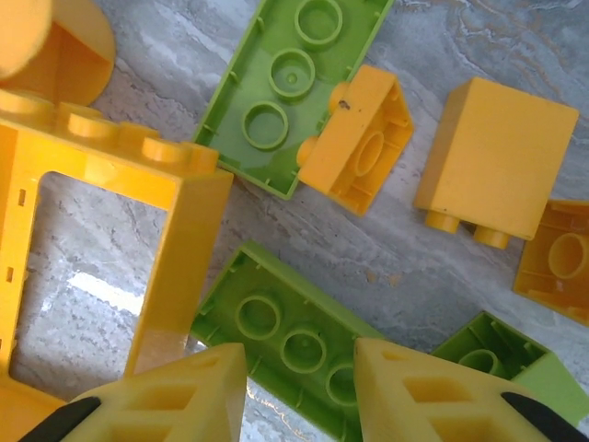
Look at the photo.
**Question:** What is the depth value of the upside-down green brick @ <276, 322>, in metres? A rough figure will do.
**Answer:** 0.10m

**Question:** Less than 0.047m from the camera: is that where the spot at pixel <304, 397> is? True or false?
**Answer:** false

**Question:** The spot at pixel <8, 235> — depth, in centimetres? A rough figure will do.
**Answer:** 11cm

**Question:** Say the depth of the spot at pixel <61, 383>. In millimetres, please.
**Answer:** 118mm

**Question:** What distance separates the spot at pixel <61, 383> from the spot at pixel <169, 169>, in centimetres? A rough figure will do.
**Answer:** 10cm

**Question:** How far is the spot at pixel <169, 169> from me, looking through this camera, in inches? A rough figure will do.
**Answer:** 3in

